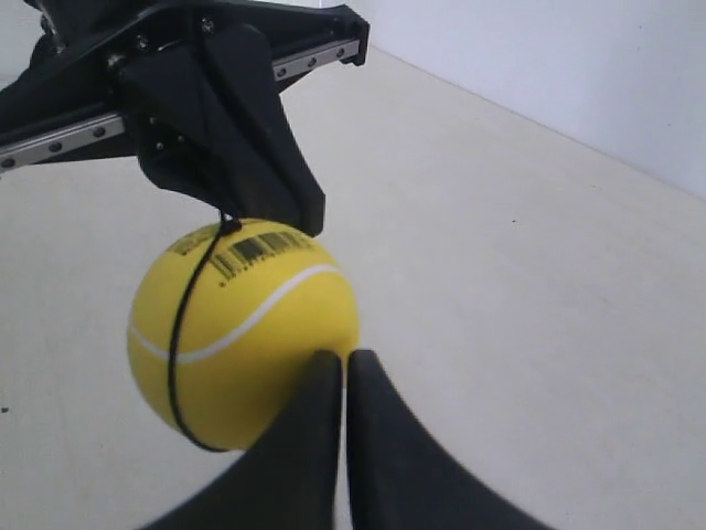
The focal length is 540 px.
Operator: Do you think pixel (547, 202) or the ball seen at (237, 332) is closer to the camera?
Robot: The ball seen at (237, 332).
Operator: Do you think pixel (532, 82) or pixel (441, 69) is closer to the camera?
Robot: Pixel (532, 82).
Operator: Do you think pixel (297, 50) or pixel (655, 421) is closer to the camera?
Robot: Pixel (297, 50).
